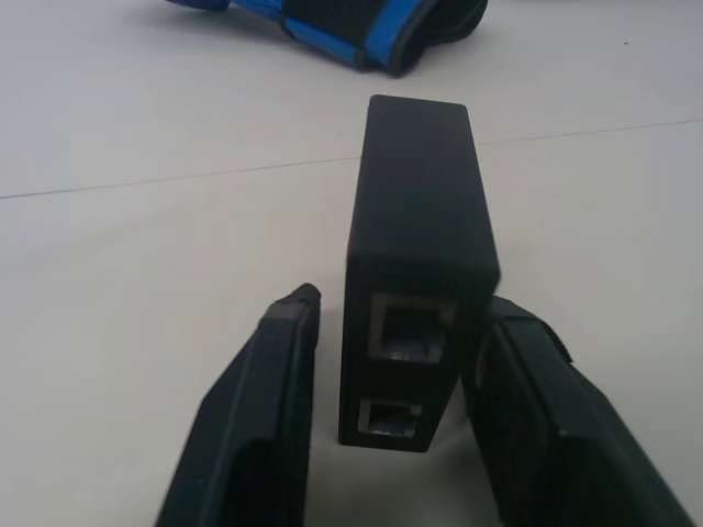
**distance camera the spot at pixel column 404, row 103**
Close to 10.4cm.

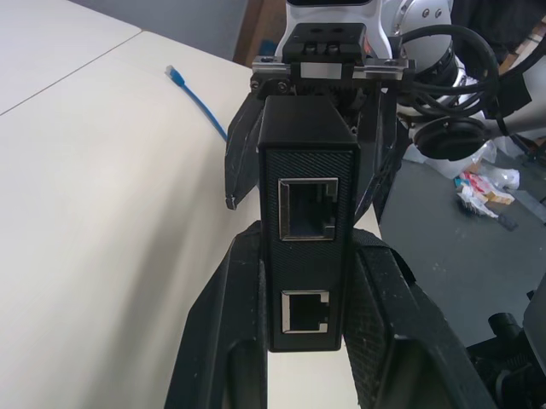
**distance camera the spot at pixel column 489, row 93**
Close to 25.3cm.

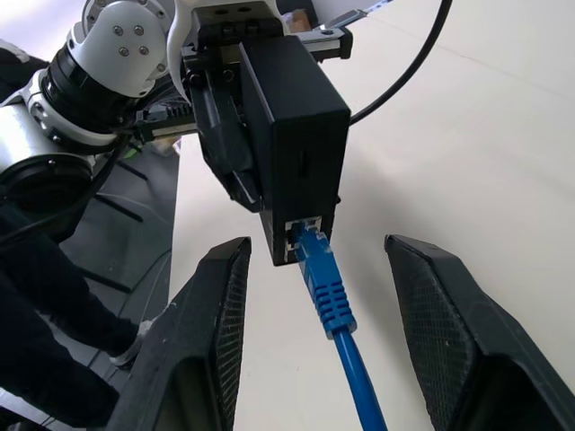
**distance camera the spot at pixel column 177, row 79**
Close to 15.2cm.

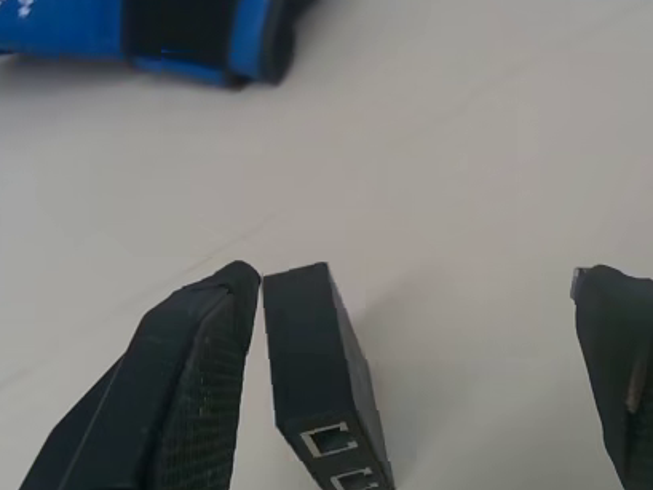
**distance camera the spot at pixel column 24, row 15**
Close to 35.7cm.

